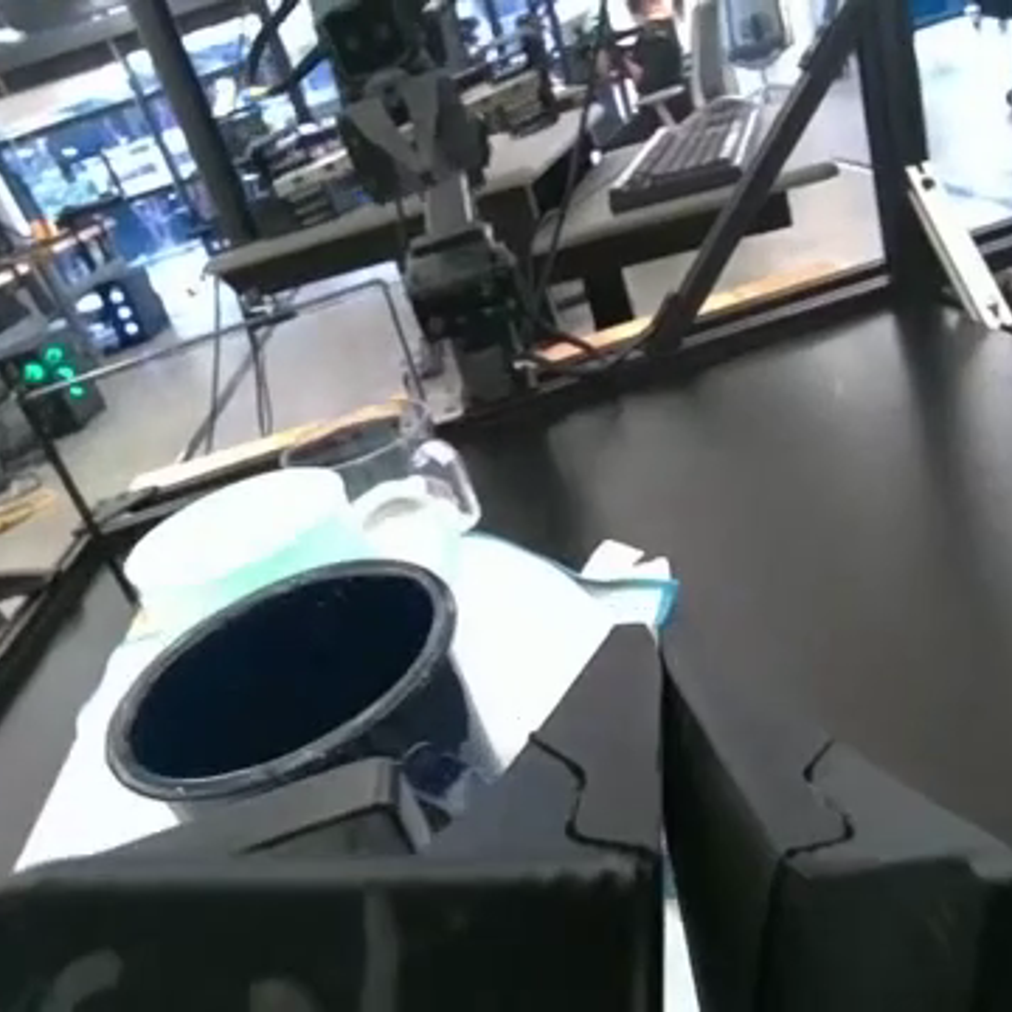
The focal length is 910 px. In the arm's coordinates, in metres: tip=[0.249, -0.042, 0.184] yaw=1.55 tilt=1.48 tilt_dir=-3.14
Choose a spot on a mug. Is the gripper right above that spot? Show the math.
Mug: pixel (290, 676)
Going straight down, the gripper lands: below the picture
Offset right in the picture ≈ -0.129 m
Offset up in the picture ≈ 0.158 m
Picture right, in the arm's axes = (cos(yaw), sin(yaw)) = (cos(1.55), sin(1.55)) = (0.021, 1.000)
Picture up, in the arm's axes = (-sin(yaw), cos(yaw)) = (-1.000, 0.021)
Move = offset right × picture right + offset up × picture up = -0.129 × (0.021, 1.000) + 0.158 × (-1.000, 0.021) = (-0.161, -0.126) m
New position = tip + move = (0.249, -0.042) + (-0.161, -0.126) = (0.088, -0.168) m
Distance to move = √((-0.161)² + (-0.126)²) = 0.204 m
Lined up (within 0.02 m)? 0.204 ≥ 0.02, so no
